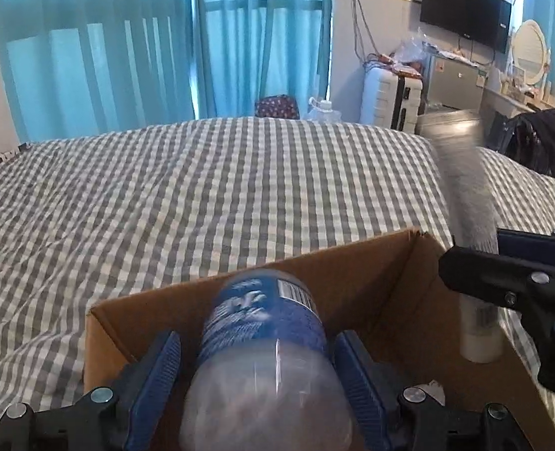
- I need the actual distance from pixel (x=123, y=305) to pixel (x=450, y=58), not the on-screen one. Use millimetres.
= 1918
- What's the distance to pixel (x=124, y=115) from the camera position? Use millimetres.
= 1048
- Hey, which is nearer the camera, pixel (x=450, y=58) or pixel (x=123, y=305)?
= pixel (x=123, y=305)
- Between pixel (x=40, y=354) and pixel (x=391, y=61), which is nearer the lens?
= pixel (x=40, y=354)
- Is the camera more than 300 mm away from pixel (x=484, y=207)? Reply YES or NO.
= NO.
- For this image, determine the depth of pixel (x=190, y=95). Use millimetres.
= 1886
